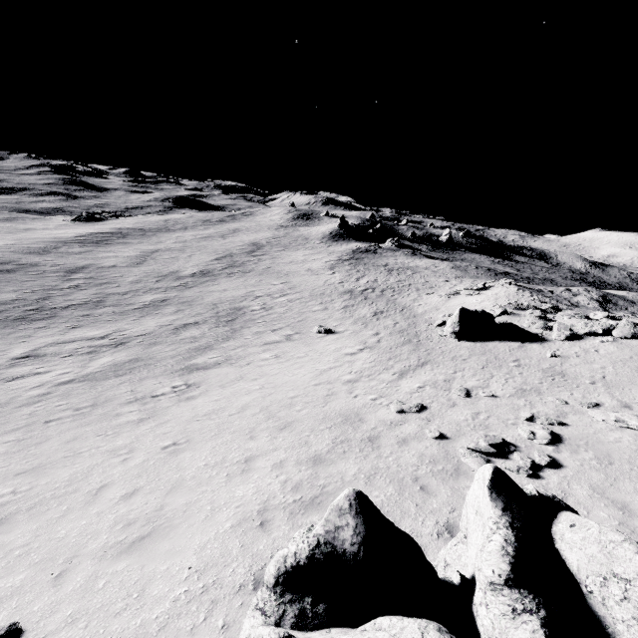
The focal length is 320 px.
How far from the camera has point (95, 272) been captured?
137 ft

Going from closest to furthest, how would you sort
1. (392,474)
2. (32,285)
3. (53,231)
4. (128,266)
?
(392,474)
(32,285)
(128,266)
(53,231)

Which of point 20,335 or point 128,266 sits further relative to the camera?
point 128,266

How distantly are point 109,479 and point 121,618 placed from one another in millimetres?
4943

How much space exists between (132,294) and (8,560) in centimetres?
3253

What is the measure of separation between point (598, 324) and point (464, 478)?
59.1 feet

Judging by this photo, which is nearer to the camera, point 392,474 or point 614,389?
point 392,474

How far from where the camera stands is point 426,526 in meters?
7.13

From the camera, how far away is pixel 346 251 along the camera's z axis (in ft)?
202

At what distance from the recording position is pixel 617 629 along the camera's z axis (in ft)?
11.7

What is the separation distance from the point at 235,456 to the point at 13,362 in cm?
1935

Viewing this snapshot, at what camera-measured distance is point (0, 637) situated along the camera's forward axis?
17.7 ft

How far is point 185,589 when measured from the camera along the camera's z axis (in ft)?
19.8

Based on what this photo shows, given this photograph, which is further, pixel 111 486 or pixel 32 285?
pixel 32 285

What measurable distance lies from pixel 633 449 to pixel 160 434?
1577 cm

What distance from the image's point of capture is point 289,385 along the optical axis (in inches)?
646

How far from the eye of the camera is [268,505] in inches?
317

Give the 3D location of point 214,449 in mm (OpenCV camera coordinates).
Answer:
(-3551, 4435, 10875)

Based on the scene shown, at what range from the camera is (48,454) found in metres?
11.2

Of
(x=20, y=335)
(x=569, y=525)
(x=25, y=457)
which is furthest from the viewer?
(x=20, y=335)

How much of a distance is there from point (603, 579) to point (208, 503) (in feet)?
25.8

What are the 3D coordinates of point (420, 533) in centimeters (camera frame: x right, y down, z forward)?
(221, 468, 695)

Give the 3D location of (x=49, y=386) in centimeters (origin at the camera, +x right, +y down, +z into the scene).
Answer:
(-1473, 367, 1742)
